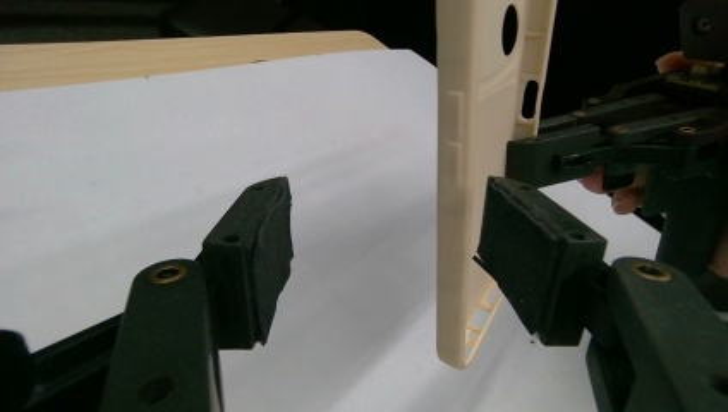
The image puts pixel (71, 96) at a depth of 28 cm.
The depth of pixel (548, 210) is 9 cm.
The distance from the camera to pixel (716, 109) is 17 cm.
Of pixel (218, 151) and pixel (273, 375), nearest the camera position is pixel (273, 375).
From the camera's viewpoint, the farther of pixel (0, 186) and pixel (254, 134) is pixel (254, 134).
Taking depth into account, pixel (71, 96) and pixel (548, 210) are 34 cm apart.
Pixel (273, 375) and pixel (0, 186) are 20 cm apart.
